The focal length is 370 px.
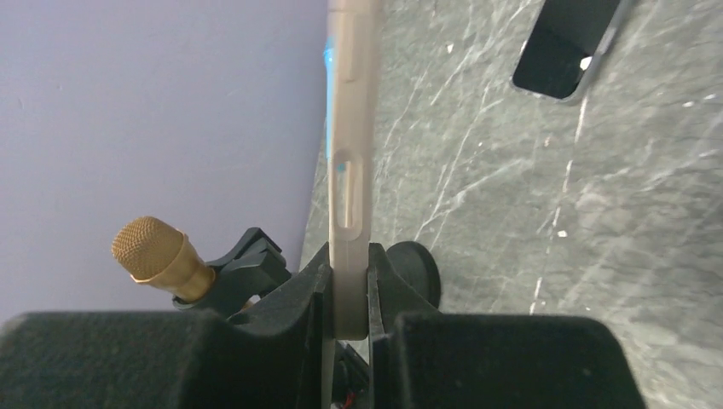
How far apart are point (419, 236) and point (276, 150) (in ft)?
1.302

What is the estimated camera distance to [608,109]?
284 millimetres

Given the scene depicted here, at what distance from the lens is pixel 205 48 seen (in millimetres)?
634

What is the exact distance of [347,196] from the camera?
0.108 meters

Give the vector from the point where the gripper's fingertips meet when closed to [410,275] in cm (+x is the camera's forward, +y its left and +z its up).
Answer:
(28.9, -5.6, -6.7)

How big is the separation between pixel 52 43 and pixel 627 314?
76.5 cm

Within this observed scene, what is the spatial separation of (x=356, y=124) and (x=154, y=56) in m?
0.641

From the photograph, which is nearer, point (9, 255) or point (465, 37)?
point (465, 37)

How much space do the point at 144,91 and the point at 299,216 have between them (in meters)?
0.357

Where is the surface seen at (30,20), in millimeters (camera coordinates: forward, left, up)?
(517, 476, 258)

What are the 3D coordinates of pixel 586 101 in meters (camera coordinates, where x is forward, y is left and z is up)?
(0.299, -0.178, 0.082)

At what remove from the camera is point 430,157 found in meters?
0.452

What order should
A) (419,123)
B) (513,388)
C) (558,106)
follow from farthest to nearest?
(419,123), (558,106), (513,388)

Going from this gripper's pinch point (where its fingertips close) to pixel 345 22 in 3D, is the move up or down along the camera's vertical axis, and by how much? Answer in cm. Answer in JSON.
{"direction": "up", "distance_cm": 6.7}

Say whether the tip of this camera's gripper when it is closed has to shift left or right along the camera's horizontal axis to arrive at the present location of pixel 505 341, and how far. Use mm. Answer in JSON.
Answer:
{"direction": "right", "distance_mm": 18}

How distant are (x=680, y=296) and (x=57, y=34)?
2.564 ft

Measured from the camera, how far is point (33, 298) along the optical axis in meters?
0.580

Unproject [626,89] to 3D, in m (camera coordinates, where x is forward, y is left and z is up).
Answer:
(0.275, -0.194, 0.085)

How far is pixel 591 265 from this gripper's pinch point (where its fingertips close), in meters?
0.225

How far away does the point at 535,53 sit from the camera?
337 millimetres

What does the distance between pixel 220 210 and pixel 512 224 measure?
54.7cm

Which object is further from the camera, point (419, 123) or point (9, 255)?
point (9, 255)

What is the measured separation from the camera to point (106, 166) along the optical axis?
0.594 m

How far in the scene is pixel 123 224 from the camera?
0.623 metres

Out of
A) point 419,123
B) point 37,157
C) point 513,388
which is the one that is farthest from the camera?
point 37,157

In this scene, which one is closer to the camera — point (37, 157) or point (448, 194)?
point (448, 194)

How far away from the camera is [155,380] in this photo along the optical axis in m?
0.031
